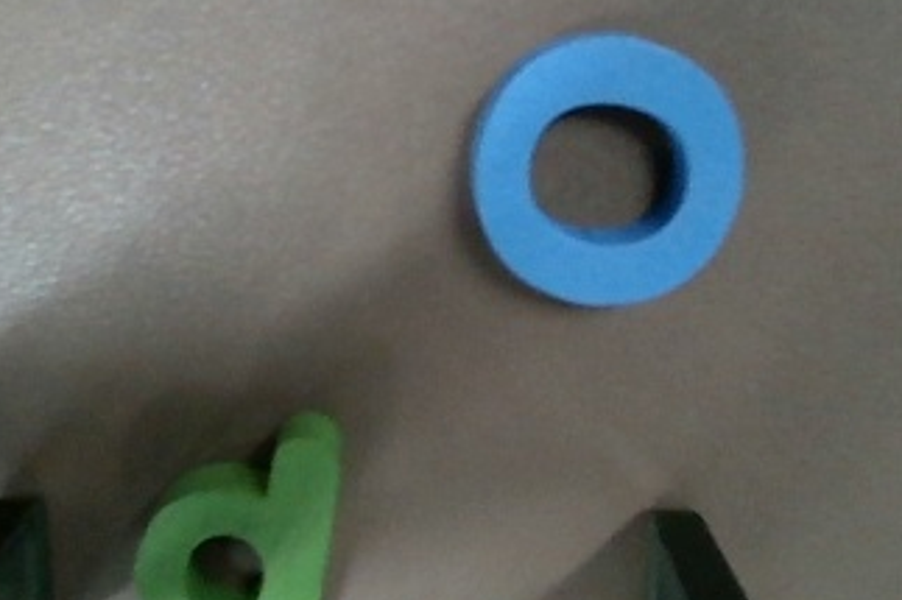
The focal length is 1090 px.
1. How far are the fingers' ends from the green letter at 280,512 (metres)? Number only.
0.035
